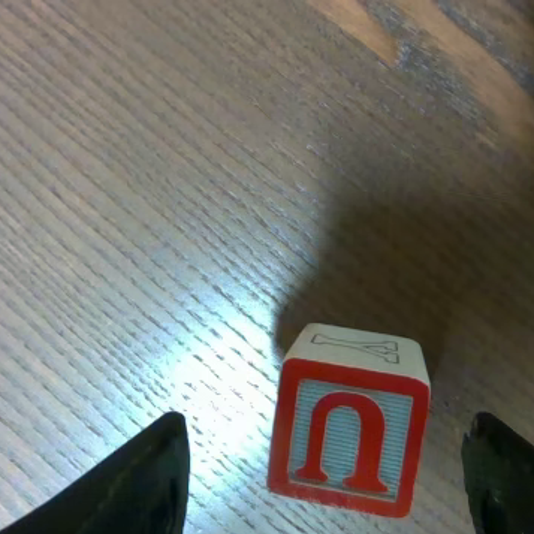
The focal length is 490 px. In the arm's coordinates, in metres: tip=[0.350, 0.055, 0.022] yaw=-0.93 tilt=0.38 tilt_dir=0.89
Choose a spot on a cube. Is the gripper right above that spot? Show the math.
Cube: at (353, 380)
Spot straight below the gripper: (318, 437)
Offset right in the picture ≈ 0.007 m
Offset up in the picture ≈ 0.012 m
Picture right, in the arm's axes = (cos(yaw), sin(yaw)) = (cos(-0.93), sin(-0.93)) = (0.598, -0.802)
Picture up, in the arm's axes = (-sin(yaw), cos(yaw)) = (0.802, 0.598)
Move = offset right * picture right + offset up * picture up = 0.007 * (0.598, -0.802) + 0.012 * (0.802, 0.598) = (0.014, 0.002) m
Goal = tip + move = (0.350, 0.055) + (0.014, 0.002) = (0.364, 0.057) m
Length of the move = sqrt(0.014^2 + 0.002^2) = 0.014 m
Lined up (within 0.02 m)? 0.014 < 0.02, so yes
